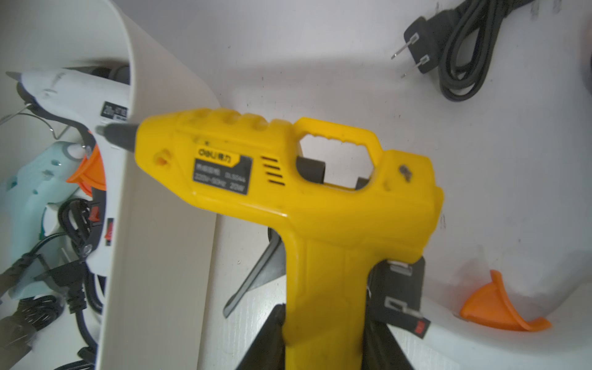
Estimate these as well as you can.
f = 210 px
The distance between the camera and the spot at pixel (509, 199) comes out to 11.9 centimeters.
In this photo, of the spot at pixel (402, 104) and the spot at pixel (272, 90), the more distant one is the spot at pixel (272, 90).
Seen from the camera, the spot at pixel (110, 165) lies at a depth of 12.3 centimeters.
